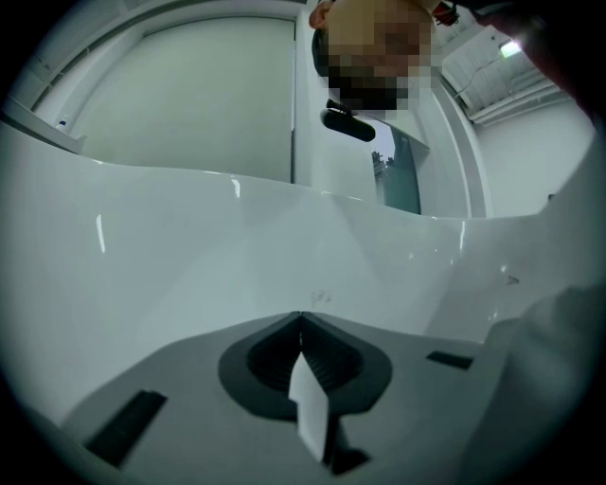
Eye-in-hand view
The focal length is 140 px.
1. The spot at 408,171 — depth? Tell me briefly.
Relative to the camera, the spot at 408,171 sits at a depth of 83.2 centimetres.
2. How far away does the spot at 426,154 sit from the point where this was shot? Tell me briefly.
Measured from the camera, the spot at 426,154 is 91.5 centimetres away.
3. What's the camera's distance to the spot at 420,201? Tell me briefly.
From where the picture was taken, the spot at 420,201 is about 80.2 centimetres away.
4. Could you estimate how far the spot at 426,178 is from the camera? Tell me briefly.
The z-distance from the camera to the spot at 426,178 is 87.3 centimetres.
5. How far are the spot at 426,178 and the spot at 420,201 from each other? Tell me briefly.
The real-world distance between the spot at 426,178 and the spot at 420,201 is approximately 29.0 centimetres.
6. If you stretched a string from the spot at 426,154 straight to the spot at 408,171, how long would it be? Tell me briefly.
The straight-line distance between the spot at 426,154 and the spot at 408,171 is 43.7 centimetres.
